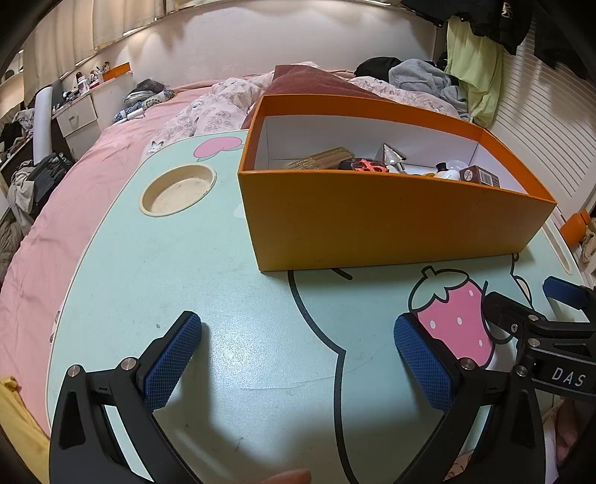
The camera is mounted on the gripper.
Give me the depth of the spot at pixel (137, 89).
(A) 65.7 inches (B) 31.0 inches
(B)

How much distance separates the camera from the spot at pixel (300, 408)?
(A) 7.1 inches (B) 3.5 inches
(B)

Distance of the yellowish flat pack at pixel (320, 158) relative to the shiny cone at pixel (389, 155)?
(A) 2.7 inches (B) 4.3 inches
(A)

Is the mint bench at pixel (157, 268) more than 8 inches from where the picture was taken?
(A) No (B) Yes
(A)

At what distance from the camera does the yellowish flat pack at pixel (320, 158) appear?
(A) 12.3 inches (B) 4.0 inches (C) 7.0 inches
(C)

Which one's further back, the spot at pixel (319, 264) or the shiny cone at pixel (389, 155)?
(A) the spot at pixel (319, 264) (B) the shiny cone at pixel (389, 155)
(B)

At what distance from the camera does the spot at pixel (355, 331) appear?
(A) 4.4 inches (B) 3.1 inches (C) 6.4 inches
(A)

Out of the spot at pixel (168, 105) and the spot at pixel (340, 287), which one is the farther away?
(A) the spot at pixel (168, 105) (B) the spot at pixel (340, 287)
(A)

